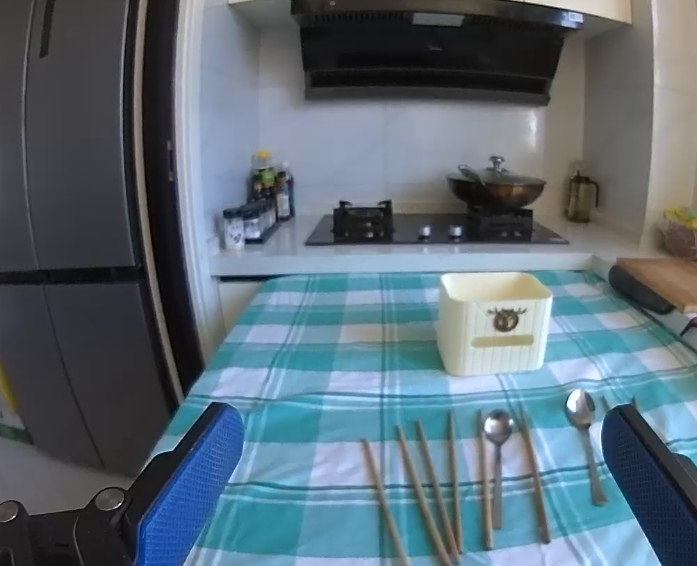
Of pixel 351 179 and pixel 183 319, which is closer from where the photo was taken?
pixel 183 319

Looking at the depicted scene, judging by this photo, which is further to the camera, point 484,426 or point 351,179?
point 351,179

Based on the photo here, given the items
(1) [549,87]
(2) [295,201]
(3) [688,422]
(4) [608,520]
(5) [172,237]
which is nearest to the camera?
(4) [608,520]

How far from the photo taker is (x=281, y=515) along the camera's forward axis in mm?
387

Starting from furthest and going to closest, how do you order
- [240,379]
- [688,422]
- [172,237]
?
[172,237], [240,379], [688,422]

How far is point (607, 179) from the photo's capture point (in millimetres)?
1265

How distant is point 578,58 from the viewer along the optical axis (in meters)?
1.333

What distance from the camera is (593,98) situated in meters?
1.305

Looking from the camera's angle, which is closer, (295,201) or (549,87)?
(549,87)

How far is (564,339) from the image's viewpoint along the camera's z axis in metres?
0.705

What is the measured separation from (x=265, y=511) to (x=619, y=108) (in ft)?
4.830

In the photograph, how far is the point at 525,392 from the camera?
0.567m

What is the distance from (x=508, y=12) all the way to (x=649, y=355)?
1021mm

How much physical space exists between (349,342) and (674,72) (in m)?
1.207

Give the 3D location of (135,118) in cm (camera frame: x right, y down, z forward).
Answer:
(-54.2, -39.8, 91.8)

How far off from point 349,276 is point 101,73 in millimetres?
867

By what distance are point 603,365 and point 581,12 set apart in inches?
42.27

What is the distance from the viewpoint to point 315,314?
2.860 feet

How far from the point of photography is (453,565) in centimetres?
31.2

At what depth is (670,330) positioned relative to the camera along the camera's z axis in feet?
2.127

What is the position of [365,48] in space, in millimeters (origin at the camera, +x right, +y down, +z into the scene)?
(31, -758, 1249)

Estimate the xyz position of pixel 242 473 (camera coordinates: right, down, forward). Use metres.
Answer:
(-0.128, 0.214, 0.447)

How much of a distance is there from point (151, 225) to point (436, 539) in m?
0.956
